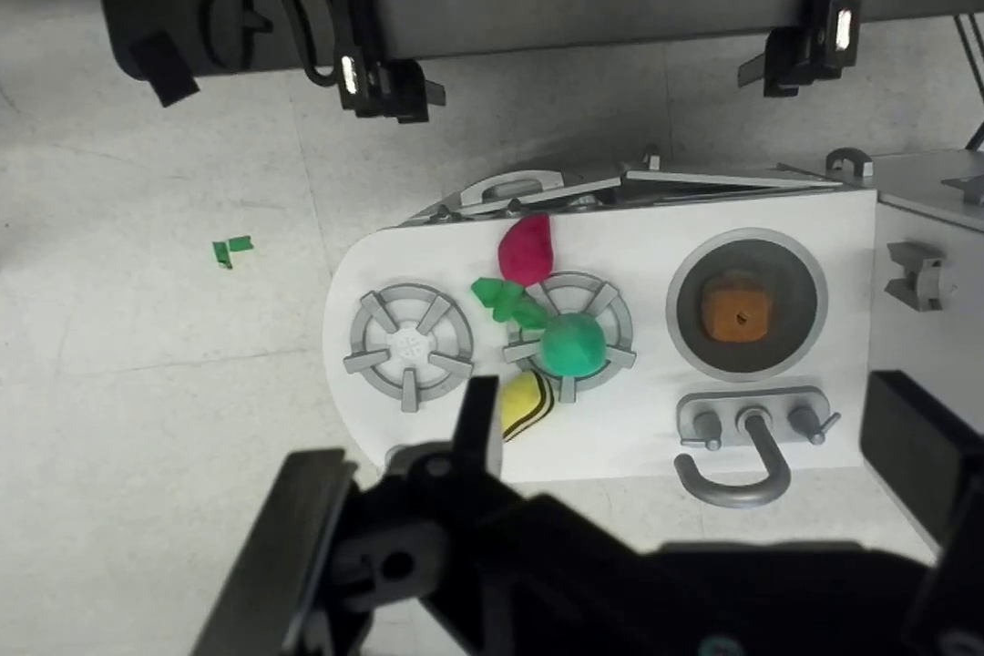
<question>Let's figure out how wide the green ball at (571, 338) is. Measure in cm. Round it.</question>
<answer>Something like 7 cm.</answer>
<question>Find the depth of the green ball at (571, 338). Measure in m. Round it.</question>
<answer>I'd estimate 0.67 m.</answer>
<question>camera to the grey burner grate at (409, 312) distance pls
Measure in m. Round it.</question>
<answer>It's roughly 0.73 m from the lens.</answer>
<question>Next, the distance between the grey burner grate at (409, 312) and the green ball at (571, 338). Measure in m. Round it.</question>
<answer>Roughly 0.19 m.</answer>
